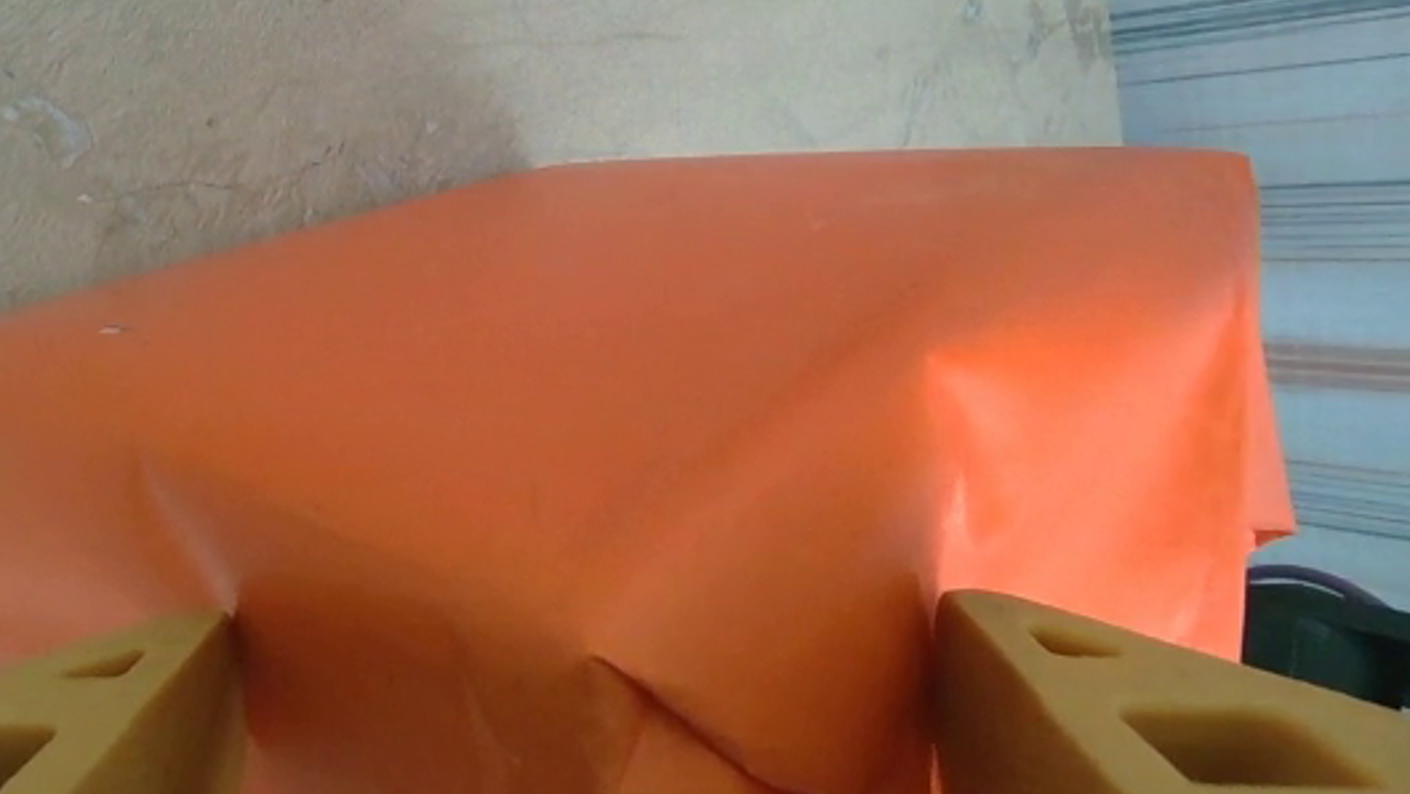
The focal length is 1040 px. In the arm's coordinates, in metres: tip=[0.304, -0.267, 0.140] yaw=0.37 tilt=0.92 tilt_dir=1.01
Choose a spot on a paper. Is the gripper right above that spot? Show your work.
Paper: pixel (739, 408)
Going straight down, the gripper lands at: (576, 646)
Gap right in the image: about 0.002 m
Gap up in the image: about 0.022 m
Image right, in the arm's axes = (cos(yaw), sin(yaw)) = (cos(0.37), sin(0.37)) = (0.932, 0.362)
Image up, in the arm's axes = (-sin(yaw), cos(yaw)) = (-0.362, 0.932)
Move = gap right * image right + gap up * image up = 0.002 * (0.932, 0.362) + 0.022 * (-0.362, 0.932) = (-0.006, 0.021) m
Target = tip + move = (0.304, -0.267) + (-0.006, 0.021) = (0.298, -0.246) m
Length of the move = sqrt((-0.006)^2 + 0.021^2) = 0.022 m
Lined up (within 0.02 m)? 0.022 >= 0.02, so no
